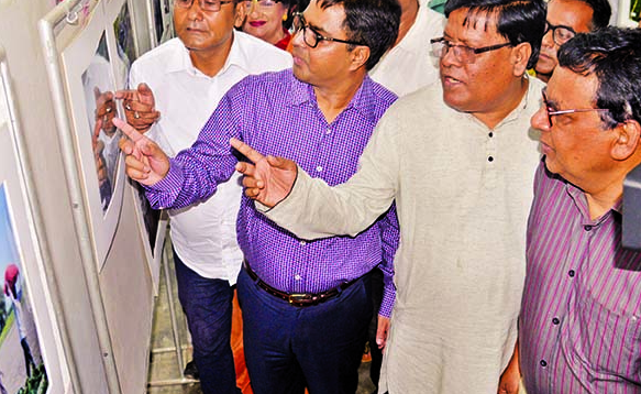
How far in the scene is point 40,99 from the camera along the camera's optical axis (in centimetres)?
138

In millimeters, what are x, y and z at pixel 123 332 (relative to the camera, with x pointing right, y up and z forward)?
(-590, -407, 2053)

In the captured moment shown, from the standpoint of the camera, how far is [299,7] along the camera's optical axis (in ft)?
17.2

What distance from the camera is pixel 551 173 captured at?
1.87 meters

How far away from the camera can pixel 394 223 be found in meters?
2.33

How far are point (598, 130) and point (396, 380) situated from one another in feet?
3.65

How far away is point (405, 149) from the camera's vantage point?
80.2 inches

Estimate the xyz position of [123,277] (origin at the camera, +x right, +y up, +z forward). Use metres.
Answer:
(-0.60, -0.25, 2.09)

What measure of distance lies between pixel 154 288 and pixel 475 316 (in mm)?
1399

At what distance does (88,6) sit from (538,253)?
4.35ft

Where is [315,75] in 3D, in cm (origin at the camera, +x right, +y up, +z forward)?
(-2, 38, 217)

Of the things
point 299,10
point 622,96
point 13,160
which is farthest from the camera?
point 299,10

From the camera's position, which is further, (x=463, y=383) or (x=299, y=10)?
(x=299, y=10)

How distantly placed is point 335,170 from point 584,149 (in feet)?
2.65

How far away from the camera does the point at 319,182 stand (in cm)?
196

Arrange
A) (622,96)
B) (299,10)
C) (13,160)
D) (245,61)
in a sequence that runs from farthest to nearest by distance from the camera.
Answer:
(299,10) → (245,61) → (622,96) → (13,160)

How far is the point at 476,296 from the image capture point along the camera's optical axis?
2058 millimetres

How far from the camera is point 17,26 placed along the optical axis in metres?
1.23

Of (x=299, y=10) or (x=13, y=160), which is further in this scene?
(x=299, y=10)

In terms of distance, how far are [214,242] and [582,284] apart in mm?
1310

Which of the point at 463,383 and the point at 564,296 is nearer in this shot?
the point at 564,296

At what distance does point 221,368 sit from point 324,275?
837mm

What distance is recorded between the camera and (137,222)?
249cm
